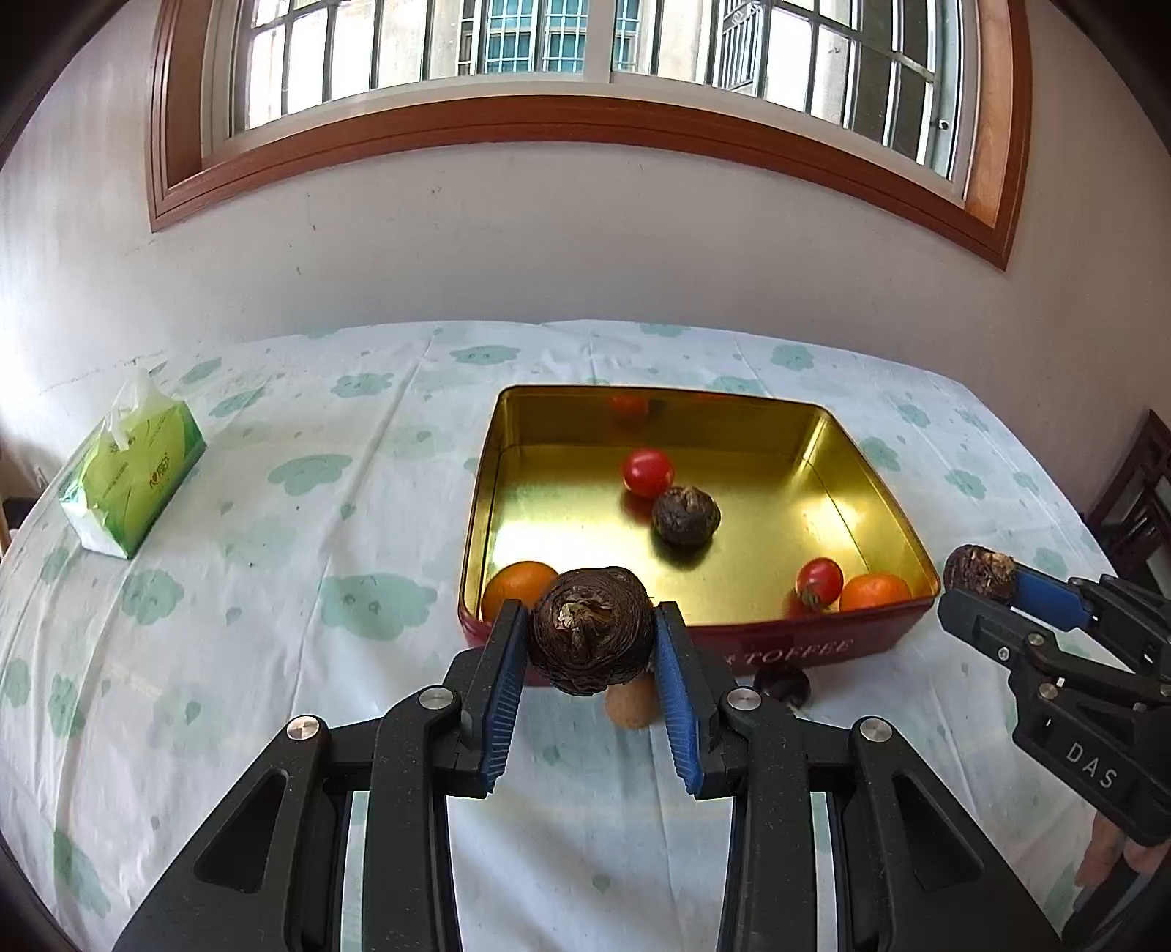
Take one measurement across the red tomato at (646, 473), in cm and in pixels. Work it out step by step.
True size ≈ 3.1 cm
Opposite edges: (629, 490), (665, 455)
Size in pixels = √((665 - 629)² + (490 - 455)²) = 50 px
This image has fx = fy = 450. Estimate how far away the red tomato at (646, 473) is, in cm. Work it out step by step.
Distance = focal length · true size / size in pixels = 450 · 3.1 / 50 = 27.9 cm
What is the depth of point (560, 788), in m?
0.155
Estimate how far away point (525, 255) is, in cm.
54.6
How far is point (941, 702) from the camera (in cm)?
17.7
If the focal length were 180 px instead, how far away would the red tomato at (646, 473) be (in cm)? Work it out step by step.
Distance = focal length · true size / size in pixels = 180 · 3.1 / 50 = 11.2 cm
